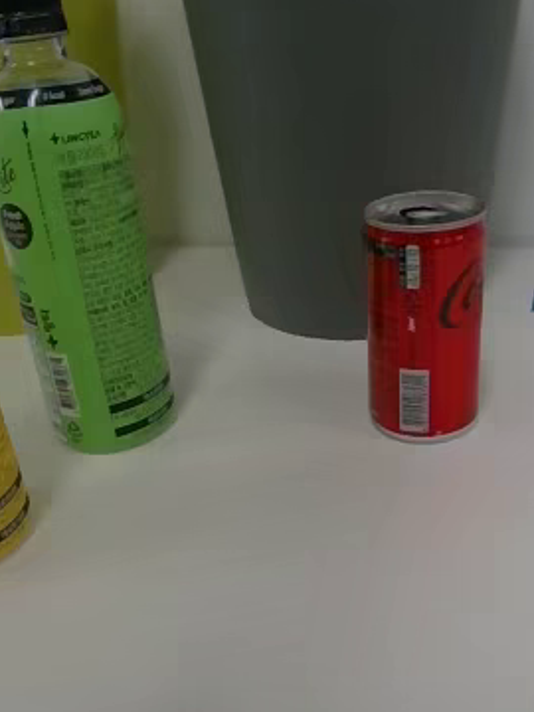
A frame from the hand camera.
Between the can at (424,317) and the point at (347,483), the distance is 79 mm.
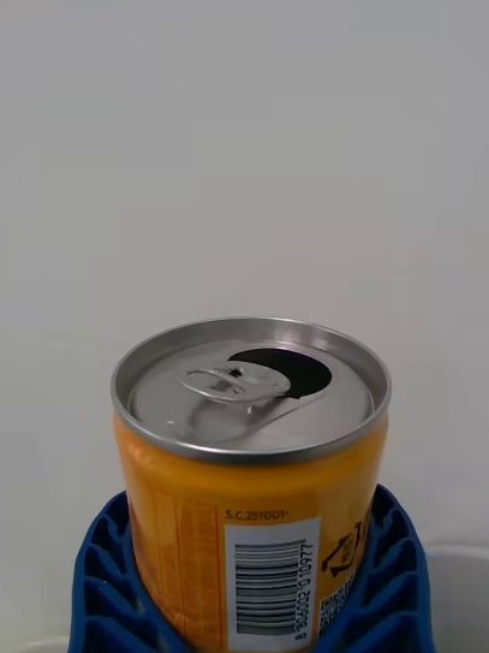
Between the point at (485,135) and the point at (380,18), the distance is 74 mm.
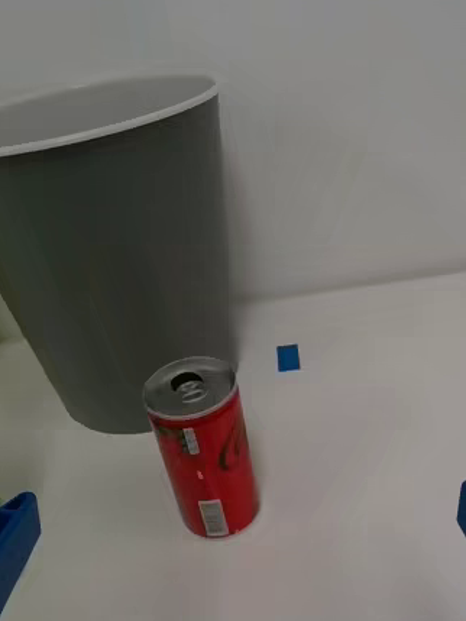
Between the point at (91,534) and the gray bin at (100,259), the distance is 176 mm.
